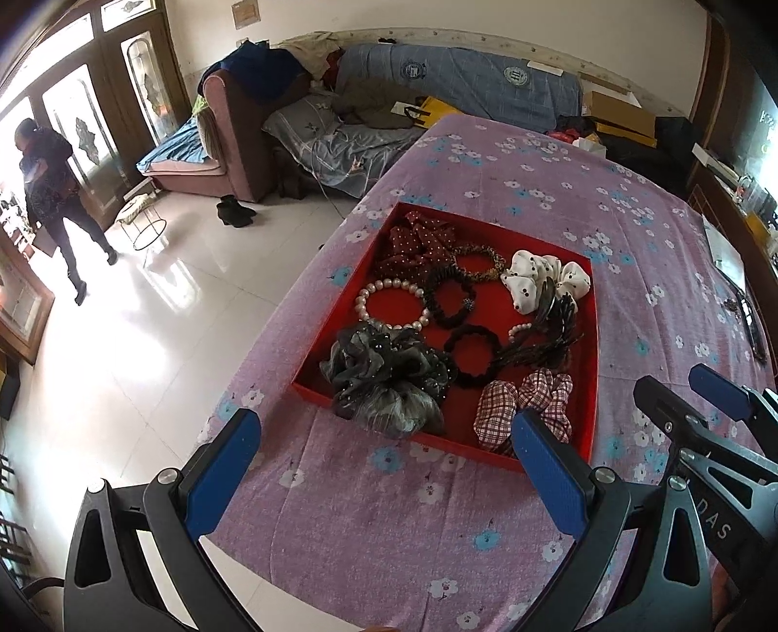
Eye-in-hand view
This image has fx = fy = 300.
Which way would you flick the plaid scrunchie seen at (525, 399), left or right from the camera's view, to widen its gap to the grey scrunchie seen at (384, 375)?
right
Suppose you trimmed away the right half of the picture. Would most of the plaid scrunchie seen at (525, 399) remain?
no
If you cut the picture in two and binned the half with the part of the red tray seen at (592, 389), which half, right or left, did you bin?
right
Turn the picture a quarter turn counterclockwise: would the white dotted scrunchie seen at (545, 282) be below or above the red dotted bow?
above
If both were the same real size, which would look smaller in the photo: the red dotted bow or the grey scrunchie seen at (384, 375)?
the red dotted bow
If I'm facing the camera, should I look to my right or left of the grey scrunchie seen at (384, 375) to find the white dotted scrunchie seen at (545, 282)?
left
